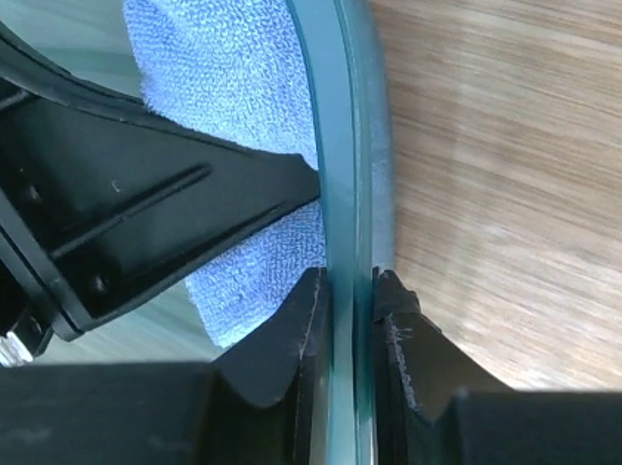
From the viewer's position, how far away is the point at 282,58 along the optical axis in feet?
0.449

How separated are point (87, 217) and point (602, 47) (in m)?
0.148

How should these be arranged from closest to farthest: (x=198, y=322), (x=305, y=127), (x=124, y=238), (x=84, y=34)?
1. (x=305, y=127)
2. (x=124, y=238)
3. (x=84, y=34)
4. (x=198, y=322)

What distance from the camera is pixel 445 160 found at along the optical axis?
18.3 cm

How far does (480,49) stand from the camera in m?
0.164

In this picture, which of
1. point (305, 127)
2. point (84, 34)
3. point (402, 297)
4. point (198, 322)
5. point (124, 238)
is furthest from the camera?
point (198, 322)

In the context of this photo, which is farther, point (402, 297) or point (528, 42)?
point (528, 42)

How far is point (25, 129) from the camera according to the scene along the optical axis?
15.7cm

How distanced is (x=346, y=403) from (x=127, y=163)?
3.40 inches

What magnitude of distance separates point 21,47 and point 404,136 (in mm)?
115

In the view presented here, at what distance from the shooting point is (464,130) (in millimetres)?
176

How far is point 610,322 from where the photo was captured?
0.570 feet

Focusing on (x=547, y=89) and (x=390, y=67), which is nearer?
(x=547, y=89)

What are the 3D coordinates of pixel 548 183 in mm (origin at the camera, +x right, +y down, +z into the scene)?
(72, -15, 168)

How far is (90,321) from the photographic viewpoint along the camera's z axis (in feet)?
0.536

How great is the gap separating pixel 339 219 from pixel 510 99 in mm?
74

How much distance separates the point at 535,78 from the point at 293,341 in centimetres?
11.1

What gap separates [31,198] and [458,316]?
139mm

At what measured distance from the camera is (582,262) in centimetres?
17.2

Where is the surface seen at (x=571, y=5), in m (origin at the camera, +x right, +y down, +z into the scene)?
(0.070, -0.061, 0.147)

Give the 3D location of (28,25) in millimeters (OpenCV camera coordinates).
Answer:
(-125, -93, 266)

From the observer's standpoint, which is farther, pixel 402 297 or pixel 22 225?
pixel 22 225

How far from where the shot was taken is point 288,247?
165 mm
